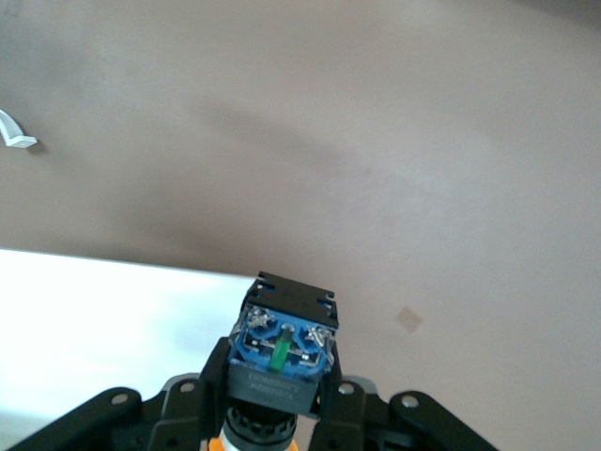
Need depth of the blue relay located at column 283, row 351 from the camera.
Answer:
About 128 millimeters.
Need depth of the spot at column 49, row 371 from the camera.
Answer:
About 390 millimeters.
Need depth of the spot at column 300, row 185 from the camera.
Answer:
About 480 millimeters.
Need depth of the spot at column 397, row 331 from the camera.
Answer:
About 476 millimeters.
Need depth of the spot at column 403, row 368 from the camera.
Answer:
About 478 millimeters.
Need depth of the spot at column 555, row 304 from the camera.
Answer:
About 456 millimeters.
